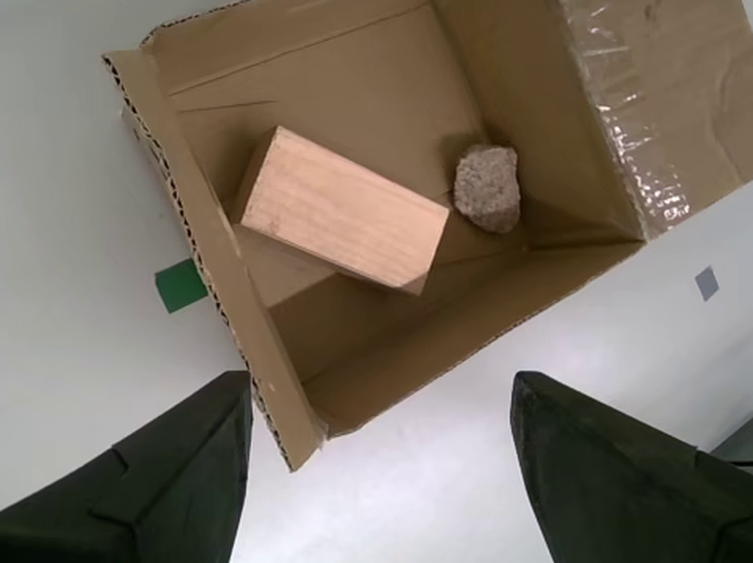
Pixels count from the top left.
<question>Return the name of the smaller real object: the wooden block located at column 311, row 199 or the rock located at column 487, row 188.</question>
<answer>the rock</answer>
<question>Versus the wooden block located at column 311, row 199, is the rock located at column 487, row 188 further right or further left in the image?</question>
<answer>right</answer>
